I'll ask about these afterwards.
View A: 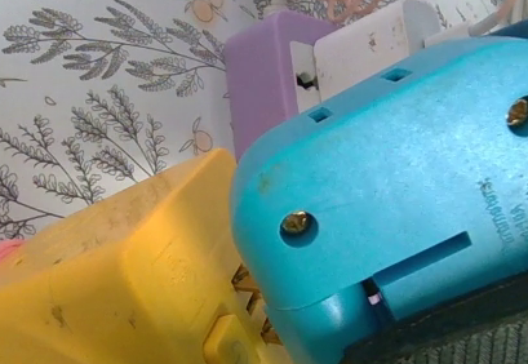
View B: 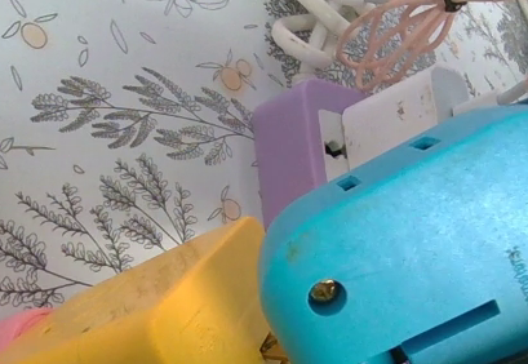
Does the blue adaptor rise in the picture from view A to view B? no
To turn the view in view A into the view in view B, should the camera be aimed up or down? up
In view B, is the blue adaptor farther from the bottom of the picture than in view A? no
